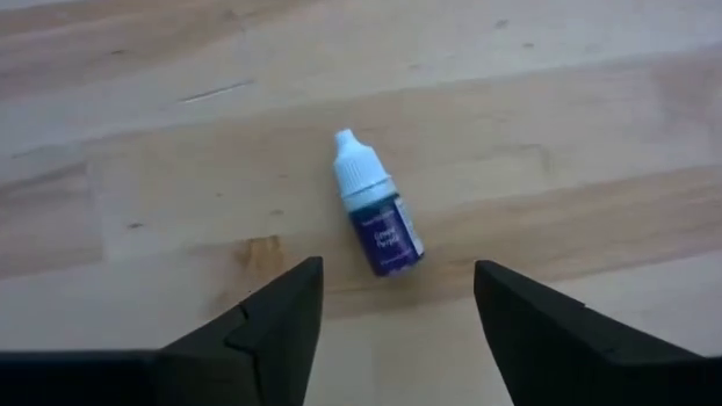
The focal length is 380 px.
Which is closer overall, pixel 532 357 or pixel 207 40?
pixel 532 357

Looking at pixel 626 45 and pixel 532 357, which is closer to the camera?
pixel 532 357

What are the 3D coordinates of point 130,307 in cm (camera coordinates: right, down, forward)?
(-8.2, 3.7, 13.3)

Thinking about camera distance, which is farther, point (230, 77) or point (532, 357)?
point (230, 77)

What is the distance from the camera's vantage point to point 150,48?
13.0 cm

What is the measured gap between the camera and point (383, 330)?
0.446 ft

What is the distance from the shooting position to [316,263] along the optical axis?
102 millimetres

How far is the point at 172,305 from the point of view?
0.134 meters

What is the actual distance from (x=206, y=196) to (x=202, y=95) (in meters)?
0.035

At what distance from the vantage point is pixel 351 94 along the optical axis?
0.132 metres

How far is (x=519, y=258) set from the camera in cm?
13.6

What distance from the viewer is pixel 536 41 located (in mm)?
132

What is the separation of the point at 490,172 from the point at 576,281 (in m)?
0.052

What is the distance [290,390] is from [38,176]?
4.80 inches

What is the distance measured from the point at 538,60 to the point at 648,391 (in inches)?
4.56

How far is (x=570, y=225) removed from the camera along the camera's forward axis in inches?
5.34

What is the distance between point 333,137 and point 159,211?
2.62 inches

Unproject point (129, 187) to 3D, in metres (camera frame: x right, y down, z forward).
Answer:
(-0.081, -0.005, 0.132)

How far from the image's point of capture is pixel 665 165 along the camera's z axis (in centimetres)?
13.5

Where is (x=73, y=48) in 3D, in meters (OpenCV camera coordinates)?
(-0.099, -0.053, 0.130)
